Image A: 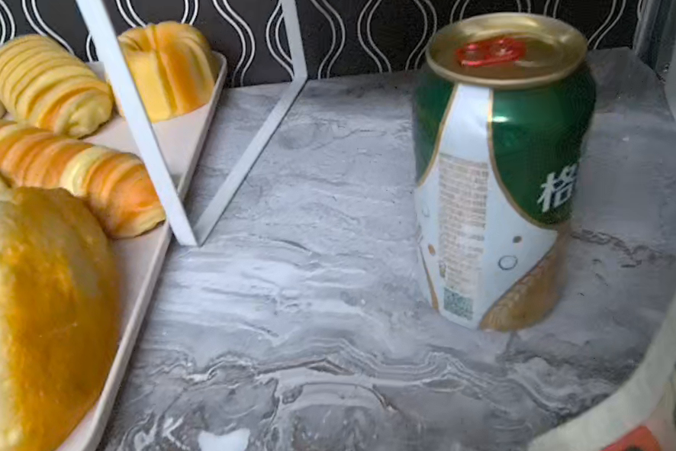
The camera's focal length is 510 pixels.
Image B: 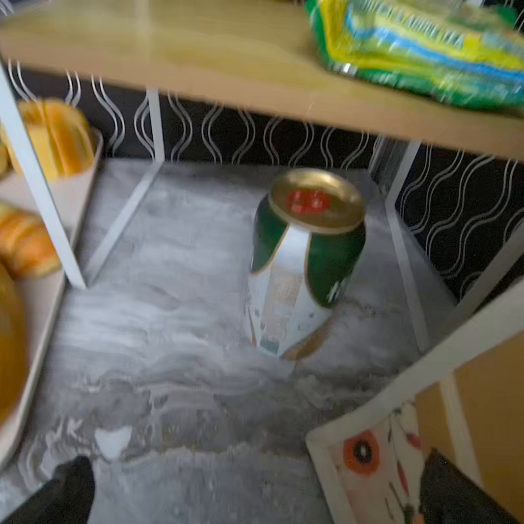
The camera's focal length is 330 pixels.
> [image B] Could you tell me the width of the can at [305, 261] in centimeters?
5.9 centimeters
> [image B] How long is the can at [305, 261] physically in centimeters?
11.1 centimeters
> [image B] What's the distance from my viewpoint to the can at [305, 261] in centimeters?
17.4 centimeters
